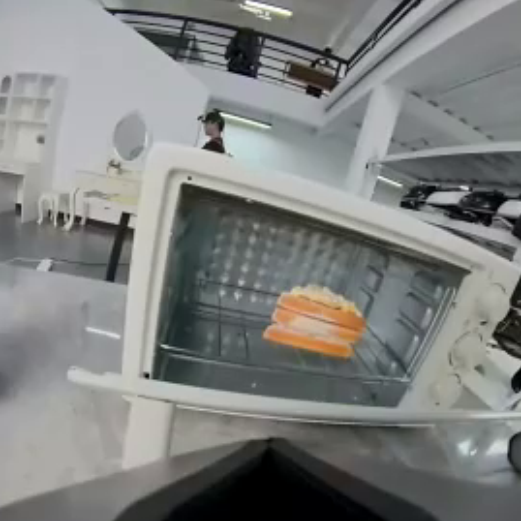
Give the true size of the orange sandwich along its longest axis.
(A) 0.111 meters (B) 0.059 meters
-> A
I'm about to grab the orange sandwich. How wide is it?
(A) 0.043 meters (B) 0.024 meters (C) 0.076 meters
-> C
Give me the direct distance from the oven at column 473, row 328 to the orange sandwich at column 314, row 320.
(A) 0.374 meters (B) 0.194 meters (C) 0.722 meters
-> B
